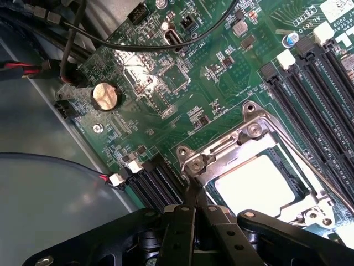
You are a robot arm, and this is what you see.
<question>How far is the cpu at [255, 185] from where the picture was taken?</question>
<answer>roughly 148 mm</answer>
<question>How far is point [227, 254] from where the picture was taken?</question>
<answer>roughly 73 mm</answer>
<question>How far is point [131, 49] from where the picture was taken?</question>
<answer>roughly 125 mm</answer>
